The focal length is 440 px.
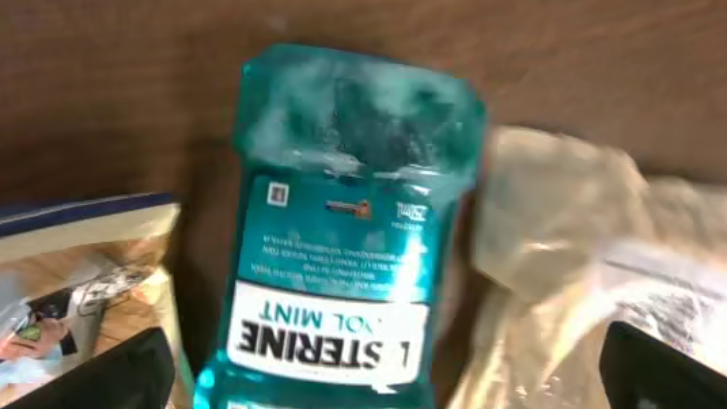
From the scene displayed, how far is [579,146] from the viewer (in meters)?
0.172

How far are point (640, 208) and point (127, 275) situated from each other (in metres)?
0.179

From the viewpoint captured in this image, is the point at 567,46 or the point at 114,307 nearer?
the point at 114,307

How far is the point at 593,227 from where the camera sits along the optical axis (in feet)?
0.531

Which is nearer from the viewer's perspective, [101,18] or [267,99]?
[267,99]

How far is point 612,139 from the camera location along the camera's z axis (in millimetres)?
175

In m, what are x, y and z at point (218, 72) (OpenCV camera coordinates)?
(-0.049, -0.045, 0.151)

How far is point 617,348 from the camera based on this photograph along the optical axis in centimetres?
8.7

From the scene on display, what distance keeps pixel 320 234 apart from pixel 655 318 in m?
0.132

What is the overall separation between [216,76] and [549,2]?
0.128 metres

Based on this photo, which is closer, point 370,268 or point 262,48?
point 370,268

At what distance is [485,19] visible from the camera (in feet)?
0.534

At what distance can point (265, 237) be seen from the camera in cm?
12.3

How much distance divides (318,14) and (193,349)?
0.126 m

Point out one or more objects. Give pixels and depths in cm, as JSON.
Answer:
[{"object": "bottle", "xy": [341, 247], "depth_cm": 12.3}]

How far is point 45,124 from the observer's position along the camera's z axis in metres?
0.146

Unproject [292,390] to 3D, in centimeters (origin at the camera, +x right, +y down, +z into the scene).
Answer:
(-1.9, 5.1, 12.3)

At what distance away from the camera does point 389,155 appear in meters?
0.123
